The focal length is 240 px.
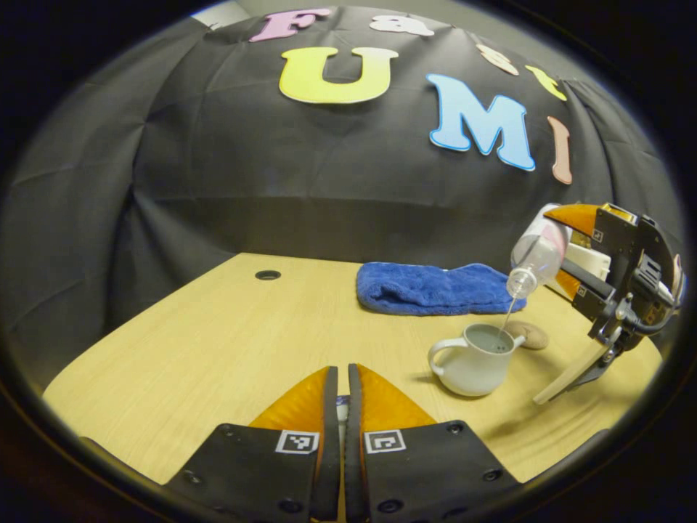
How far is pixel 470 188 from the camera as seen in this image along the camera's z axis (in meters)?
0.568

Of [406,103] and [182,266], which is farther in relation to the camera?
[182,266]

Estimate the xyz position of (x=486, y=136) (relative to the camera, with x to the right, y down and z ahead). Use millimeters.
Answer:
(415, -428, 509)

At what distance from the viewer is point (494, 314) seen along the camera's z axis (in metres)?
0.386

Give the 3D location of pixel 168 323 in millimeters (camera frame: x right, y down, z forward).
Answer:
(-271, 105, 260)

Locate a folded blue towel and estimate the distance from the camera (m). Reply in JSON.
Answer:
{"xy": [435, 288], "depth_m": 0.418}

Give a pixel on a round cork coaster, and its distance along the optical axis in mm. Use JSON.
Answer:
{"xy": [529, 335], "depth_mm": 292}

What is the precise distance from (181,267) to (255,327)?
0.470 metres

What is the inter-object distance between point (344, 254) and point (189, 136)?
23.59 inches

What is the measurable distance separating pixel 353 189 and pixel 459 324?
431mm

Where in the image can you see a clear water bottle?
(535,258)

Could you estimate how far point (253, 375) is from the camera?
8.20 inches

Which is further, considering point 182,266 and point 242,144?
point 182,266

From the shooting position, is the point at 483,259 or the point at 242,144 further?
the point at 483,259

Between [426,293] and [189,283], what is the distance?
1.560ft

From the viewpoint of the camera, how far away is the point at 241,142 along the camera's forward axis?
1.590 feet

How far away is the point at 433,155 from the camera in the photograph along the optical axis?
21.38 inches

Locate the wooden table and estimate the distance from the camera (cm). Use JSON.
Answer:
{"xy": [202, 349], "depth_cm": 23.0}

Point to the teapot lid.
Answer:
(341, 407)

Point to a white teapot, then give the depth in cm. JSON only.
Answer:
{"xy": [475, 363], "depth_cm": 18.6}

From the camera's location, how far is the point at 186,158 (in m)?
0.467

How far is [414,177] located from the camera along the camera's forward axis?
1.844ft

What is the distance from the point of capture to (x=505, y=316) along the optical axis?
14.89 inches
